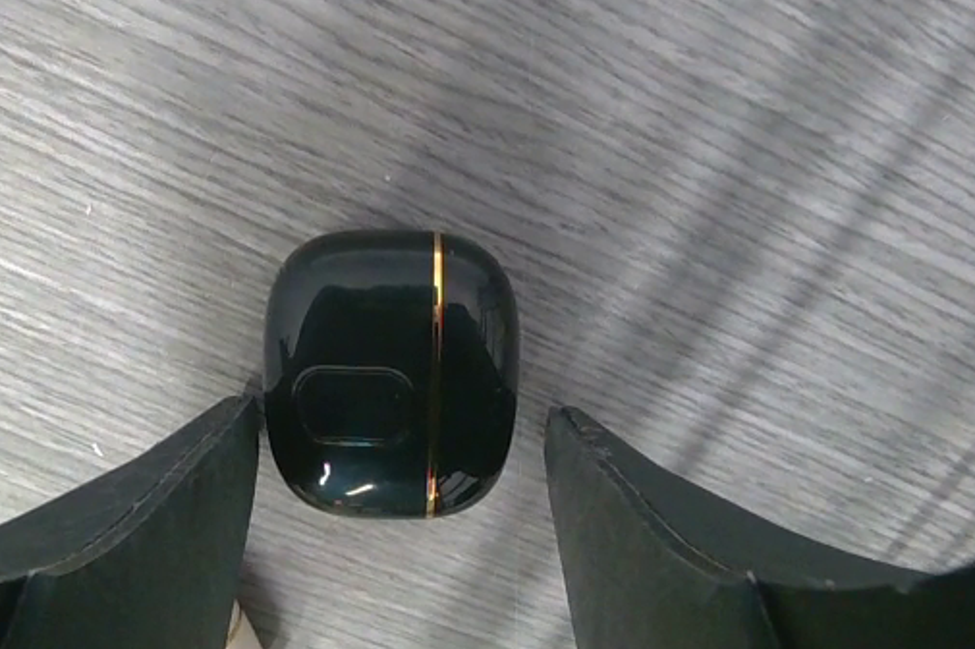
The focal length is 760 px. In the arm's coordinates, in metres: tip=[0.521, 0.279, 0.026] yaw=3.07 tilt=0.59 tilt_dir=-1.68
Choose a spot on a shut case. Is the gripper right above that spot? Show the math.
Shut case: pixel (392, 371)
Where the gripper would land: (398, 418)
Error right in the image ≈ 0.000 m
Error up in the image ≈ 0.017 m
Image right, in the arm's axes = (cos(yaw), sin(yaw)) = (cos(3.07), sin(3.07)) = (-0.997, 0.072)
Image up, in the arm's axes = (-sin(yaw), cos(yaw)) = (-0.072, -0.997)
Move = error right · image right + error up · image up = 0.000 · (-0.997, 0.072) + 0.017 · (-0.072, -0.997) = (-0.001, -0.017) m
Goal = tip + move = (0.521, 0.279) + (-0.001, -0.017) = (0.520, 0.262) m
Length of the move = √((-0.001)² + (-0.017)²) = 0.017 m
Lined up (within 0.02 m)? 0.017 < 0.02, so yes
